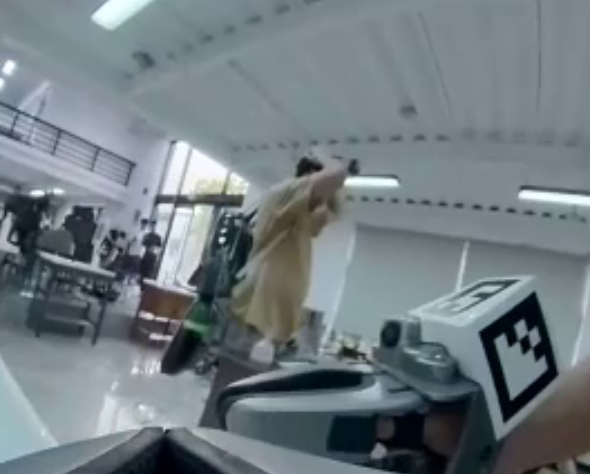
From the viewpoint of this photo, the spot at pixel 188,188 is 16.8 ft away.
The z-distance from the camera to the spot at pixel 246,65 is 9.5 ft.
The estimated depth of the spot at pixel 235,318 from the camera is 4.3 ft.
